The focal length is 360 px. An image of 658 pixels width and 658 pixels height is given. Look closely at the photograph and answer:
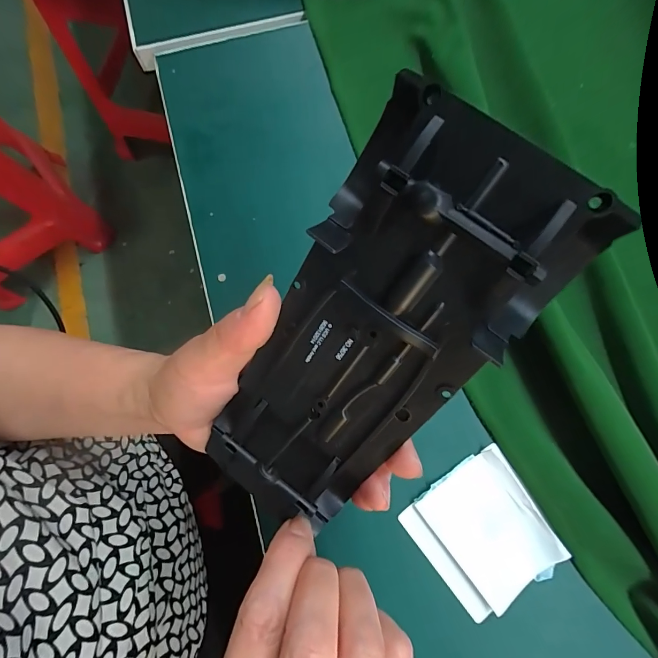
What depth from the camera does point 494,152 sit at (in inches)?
3.77

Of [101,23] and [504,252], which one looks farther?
[101,23]

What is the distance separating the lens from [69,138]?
1198 mm

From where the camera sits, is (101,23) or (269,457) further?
(101,23)

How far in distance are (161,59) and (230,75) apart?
0.196 feet

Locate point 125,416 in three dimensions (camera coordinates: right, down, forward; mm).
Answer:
(-117, 50, 210)

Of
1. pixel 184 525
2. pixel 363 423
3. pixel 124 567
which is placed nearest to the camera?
pixel 363 423

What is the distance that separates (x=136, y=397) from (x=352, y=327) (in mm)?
143

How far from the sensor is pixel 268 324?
0.132 metres

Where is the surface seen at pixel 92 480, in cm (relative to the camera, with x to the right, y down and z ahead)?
(-17.6, 11.3, 27.2)

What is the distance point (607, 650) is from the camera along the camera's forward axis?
198mm

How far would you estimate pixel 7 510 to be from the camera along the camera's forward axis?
189mm

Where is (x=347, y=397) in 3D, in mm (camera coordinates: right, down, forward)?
(7, 27, 140)

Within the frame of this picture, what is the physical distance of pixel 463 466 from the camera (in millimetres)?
218

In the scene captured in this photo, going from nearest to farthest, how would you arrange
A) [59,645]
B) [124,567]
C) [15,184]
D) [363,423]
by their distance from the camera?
[363,423] < [59,645] < [124,567] < [15,184]

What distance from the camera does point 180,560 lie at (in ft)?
0.999

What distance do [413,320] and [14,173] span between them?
43.19 inches

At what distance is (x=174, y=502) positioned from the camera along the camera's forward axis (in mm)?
324

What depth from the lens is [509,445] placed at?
22.0 cm

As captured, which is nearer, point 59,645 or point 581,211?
point 581,211

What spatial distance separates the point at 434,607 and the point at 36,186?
1.126 meters

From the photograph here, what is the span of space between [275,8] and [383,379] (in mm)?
325

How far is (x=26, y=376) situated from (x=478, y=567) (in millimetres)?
286
